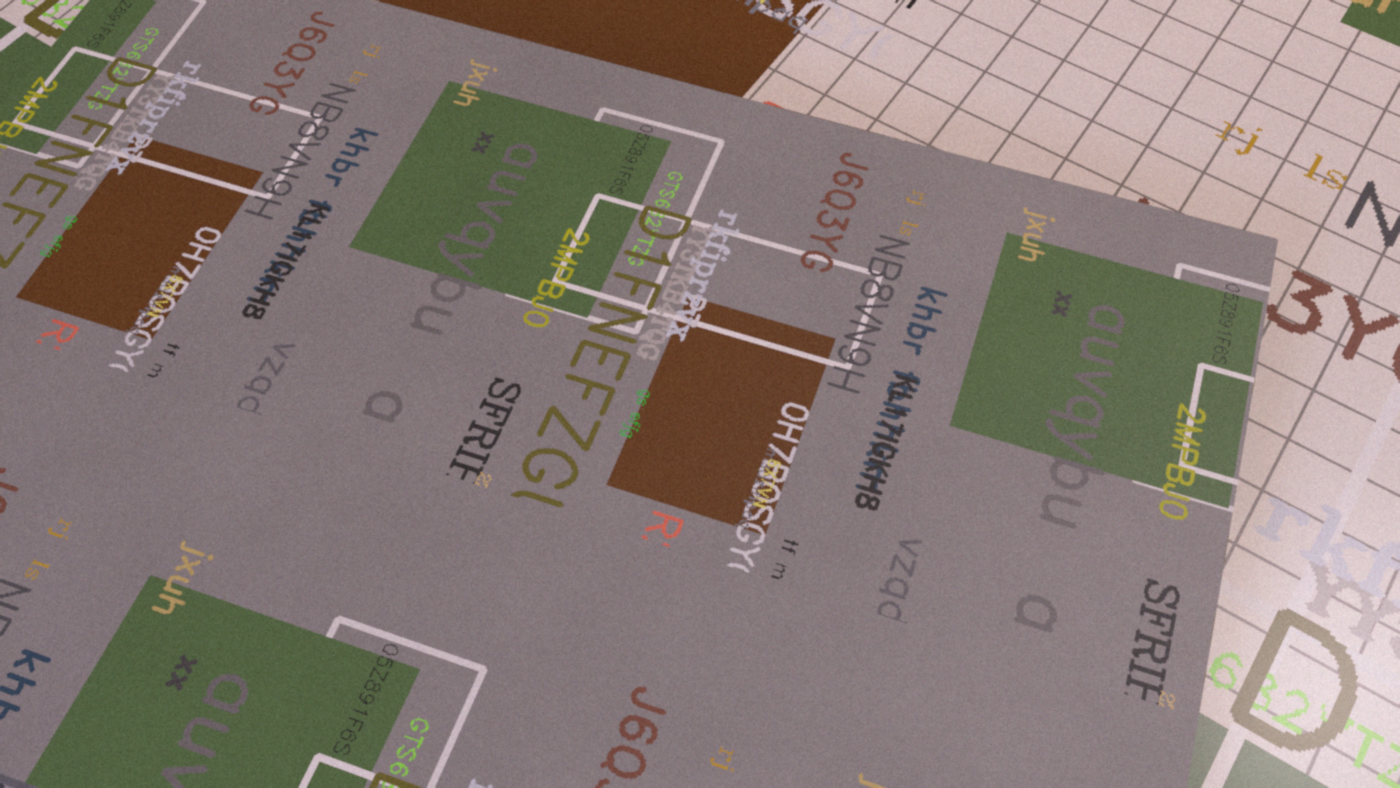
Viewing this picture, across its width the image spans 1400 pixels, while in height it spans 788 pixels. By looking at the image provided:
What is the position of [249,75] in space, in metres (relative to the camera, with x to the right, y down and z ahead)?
(-0.080, -0.057, 0.248)

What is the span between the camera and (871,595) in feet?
0.647

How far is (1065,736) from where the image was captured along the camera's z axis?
0.187 meters

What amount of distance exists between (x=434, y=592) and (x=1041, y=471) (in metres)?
0.091

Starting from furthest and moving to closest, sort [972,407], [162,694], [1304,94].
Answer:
[1304,94]
[972,407]
[162,694]

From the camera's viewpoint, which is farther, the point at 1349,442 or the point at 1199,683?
the point at 1349,442

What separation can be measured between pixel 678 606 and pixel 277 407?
6.9 cm

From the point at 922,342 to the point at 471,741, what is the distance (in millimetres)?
92

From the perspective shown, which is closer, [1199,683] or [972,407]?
[1199,683]

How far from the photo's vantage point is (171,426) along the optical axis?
0.211 m

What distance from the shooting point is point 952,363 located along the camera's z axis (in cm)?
21.8

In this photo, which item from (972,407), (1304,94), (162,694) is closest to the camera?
(162,694)

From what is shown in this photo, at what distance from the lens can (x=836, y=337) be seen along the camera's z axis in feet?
0.722

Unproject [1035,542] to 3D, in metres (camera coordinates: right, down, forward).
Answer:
(0.049, 0.022, 0.202)

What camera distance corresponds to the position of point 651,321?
0.221 m

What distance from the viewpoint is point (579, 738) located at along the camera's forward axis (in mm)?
186

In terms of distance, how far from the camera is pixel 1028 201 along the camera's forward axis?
0.235m

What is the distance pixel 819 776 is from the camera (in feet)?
0.603

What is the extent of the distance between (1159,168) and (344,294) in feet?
0.478

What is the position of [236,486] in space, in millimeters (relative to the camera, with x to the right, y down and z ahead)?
(-68, 14, 205)

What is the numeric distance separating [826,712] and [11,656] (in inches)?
4.41

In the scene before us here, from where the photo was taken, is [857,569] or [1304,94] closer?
[857,569]
